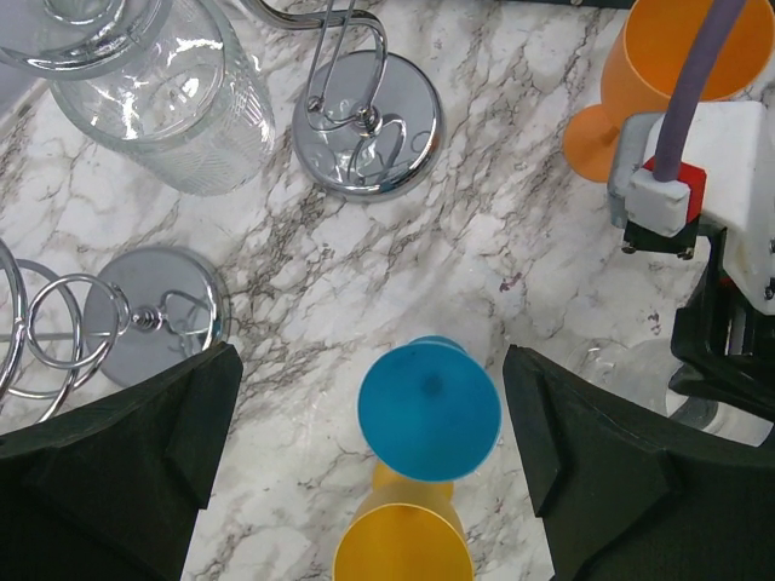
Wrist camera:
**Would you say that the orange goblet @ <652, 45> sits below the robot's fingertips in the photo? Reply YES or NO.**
NO

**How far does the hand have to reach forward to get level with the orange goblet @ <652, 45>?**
10.2 in

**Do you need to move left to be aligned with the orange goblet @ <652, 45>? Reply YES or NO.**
NO

